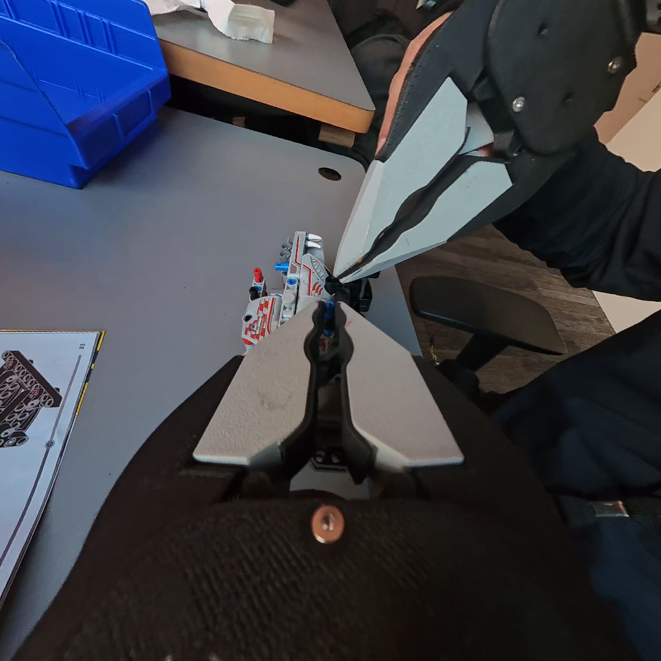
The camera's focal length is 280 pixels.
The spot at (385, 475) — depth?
Roughly 7cm from the viewpoint.
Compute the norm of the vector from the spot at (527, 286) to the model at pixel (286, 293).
It's about 209cm.
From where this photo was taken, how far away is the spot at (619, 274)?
I'd estimate 29cm.
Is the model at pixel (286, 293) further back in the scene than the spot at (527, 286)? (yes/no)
no
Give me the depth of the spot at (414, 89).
It's 12cm away.
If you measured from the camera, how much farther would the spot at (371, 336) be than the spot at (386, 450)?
About 4cm further away.
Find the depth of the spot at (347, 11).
Looks like 97cm.
